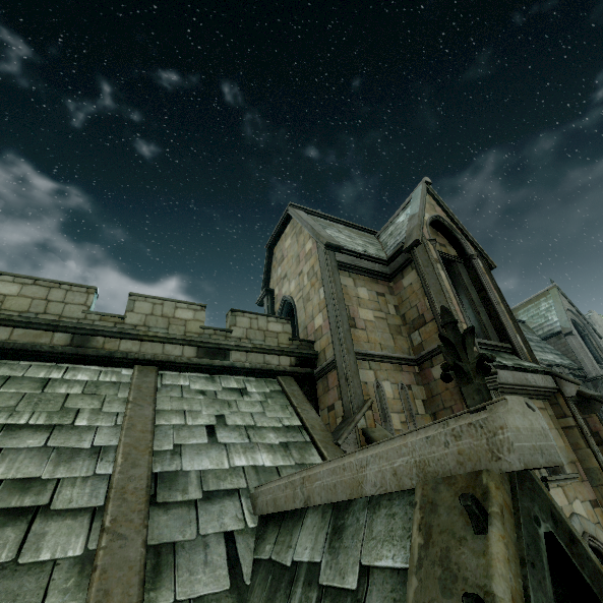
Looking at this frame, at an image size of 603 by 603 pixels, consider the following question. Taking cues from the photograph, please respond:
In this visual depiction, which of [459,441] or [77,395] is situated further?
[77,395]

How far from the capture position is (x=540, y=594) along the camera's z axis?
1.72 metres

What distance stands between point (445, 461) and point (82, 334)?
29.9 ft

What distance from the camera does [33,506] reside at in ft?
15.7

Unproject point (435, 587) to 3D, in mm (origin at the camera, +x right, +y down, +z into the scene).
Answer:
(843, 1785, 2037)

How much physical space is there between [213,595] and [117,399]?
4.70 m

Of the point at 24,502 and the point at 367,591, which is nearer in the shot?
the point at 367,591

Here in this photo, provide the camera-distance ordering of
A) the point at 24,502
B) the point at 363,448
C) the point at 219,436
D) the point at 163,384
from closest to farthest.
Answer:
the point at 363,448 < the point at 24,502 < the point at 219,436 < the point at 163,384

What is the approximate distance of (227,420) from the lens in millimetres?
7856

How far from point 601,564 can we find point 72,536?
19.0 feet

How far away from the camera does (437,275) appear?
10.8 metres

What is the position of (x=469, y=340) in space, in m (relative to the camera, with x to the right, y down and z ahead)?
(1.40, 0.32, 2.66)

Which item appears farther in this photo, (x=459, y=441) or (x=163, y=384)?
(x=163, y=384)

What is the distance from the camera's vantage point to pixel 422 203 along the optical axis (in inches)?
518

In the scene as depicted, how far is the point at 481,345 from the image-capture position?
1048 cm

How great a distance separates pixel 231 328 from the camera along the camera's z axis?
1067cm

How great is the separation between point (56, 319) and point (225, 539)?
686 cm

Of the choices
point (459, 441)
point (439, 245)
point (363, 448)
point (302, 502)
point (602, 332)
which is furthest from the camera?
point (602, 332)

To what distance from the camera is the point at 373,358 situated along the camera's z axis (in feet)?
33.5

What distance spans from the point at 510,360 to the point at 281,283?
32.9 feet

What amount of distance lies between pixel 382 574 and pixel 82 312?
30.3ft

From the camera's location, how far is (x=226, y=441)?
23.4ft

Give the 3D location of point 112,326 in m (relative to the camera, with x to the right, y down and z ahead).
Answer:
(-5.07, 0.67, 8.93)
